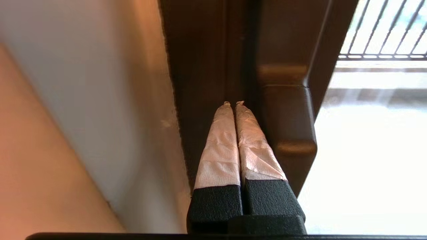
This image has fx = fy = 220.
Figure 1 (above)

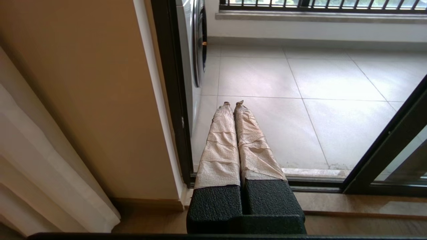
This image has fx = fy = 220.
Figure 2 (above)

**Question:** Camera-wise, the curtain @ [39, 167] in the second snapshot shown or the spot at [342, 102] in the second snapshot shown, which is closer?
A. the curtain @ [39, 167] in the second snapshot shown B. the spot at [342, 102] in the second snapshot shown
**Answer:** A. the curtain @ [39, 167] in the second snapshot shown

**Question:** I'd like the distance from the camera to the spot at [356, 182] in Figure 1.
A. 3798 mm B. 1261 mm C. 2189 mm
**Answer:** B. 1261 mm

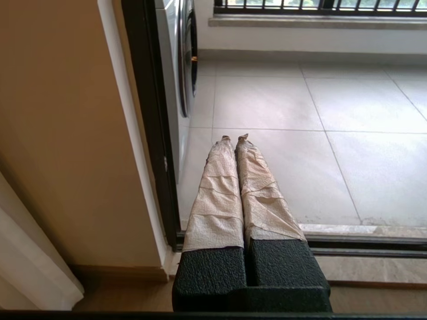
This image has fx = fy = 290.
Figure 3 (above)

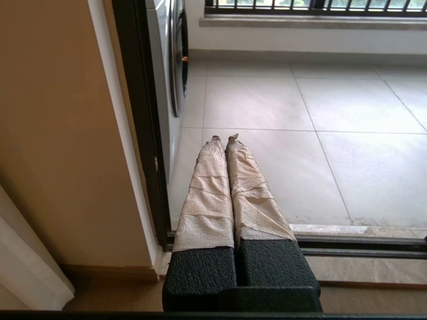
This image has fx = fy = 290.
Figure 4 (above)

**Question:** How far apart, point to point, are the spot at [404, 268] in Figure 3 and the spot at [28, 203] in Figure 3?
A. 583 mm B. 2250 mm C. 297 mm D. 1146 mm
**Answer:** D. 1146 mm

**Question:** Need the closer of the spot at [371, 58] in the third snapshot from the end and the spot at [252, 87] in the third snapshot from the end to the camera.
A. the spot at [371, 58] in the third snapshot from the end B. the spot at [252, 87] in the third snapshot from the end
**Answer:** B. the spot at [252, 87] in the third snapshot from the end

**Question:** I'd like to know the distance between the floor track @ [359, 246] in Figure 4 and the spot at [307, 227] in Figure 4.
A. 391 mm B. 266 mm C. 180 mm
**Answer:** C. 180 mm

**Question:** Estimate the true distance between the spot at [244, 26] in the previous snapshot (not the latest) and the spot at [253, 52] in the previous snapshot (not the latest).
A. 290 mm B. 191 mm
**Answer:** B. 191 mm

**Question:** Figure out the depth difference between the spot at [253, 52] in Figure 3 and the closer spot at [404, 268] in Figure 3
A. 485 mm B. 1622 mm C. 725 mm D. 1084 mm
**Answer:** D. 1084 mm

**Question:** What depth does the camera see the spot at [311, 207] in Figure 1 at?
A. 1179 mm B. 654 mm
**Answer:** A. 1179 mm

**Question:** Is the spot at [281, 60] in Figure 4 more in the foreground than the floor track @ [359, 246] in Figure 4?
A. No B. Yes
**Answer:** A. No

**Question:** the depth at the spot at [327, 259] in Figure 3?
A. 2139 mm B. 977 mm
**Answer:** B. 977 mm

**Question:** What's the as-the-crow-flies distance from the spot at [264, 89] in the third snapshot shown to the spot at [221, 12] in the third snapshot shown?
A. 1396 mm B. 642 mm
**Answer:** B. 642 mm

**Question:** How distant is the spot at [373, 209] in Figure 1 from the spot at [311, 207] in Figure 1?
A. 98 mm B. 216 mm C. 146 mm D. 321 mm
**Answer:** D. 321 mm

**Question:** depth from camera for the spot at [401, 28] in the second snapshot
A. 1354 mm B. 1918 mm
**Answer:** B. 1918 mm

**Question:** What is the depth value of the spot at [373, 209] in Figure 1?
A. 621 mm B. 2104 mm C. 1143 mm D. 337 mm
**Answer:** C. 1143 mm

